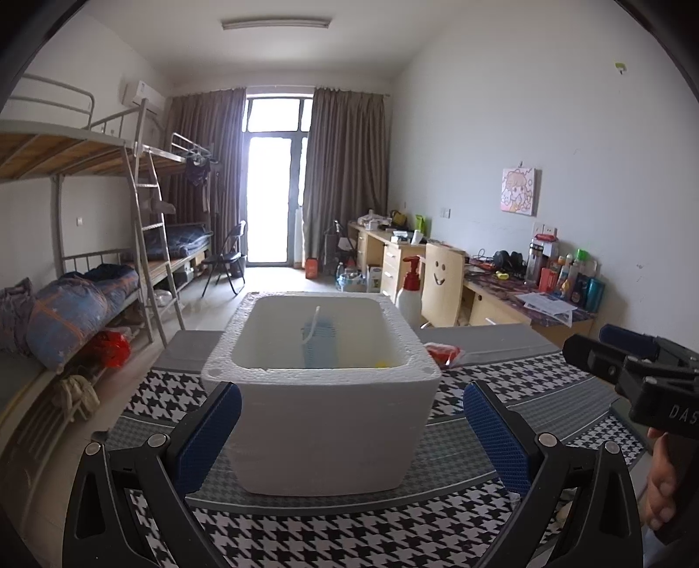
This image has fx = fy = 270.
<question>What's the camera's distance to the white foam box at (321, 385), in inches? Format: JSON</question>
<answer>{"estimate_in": 6.5}</answer>
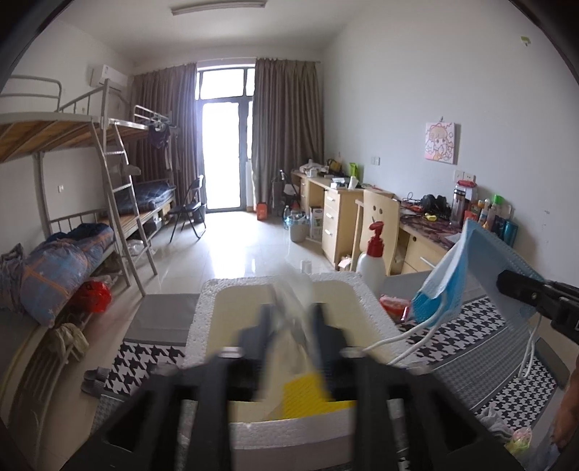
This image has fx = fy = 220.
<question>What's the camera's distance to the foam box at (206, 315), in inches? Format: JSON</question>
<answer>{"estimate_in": 7.1}</answer>
